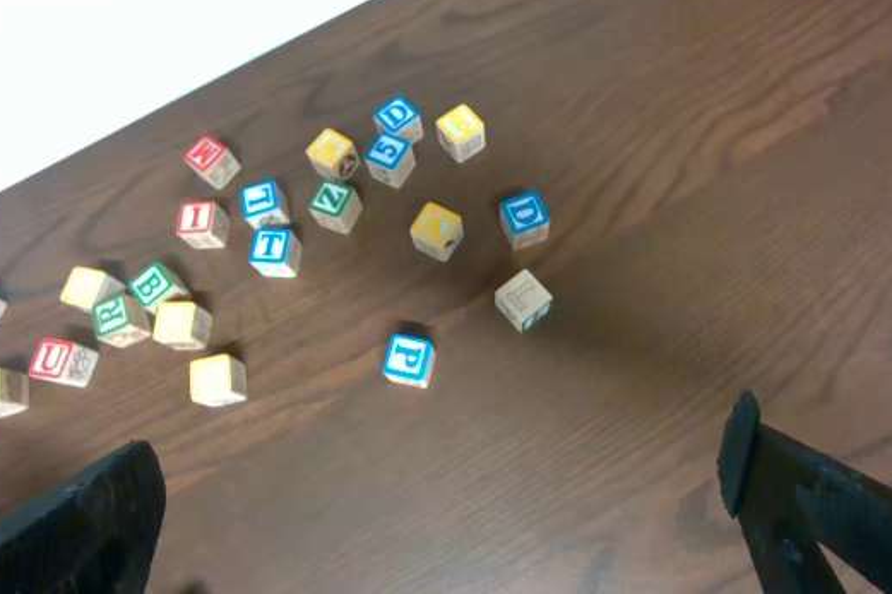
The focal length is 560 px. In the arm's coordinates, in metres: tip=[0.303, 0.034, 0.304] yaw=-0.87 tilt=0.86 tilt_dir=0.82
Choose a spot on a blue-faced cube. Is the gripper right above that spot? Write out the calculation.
Blue-faced cube: at (411, 353)
Spot straight below the gripper: (497, 520)
Offset right in the image ≈ -0.055 m
Offset up in the image ≈ 0.108 m
Image right, in the arm's axes = (cos(yaw), sin(yaw)) = (cos(-0.87), sin(-0.87)) = (0.645, -0.764)
Image up, in the arm's axes = (-sin(yaw), cos(yaw)) = (0.764, 0.645)
Move = offset right × image right + offset up × image up = -0.055 × (0.645, -0.764) + 0.108 × (0.764, 0.645) = (0.047, 0.112) m
New position = tip + move = (0.303, 0.034) + (0.047, 0.112) = (0.350, 0.146) m
Distance to move = √(0.047² + 0.112²) = 0.121 m
Lined up (within 0.02 m)? 0.121 ≥ 0.02, so no
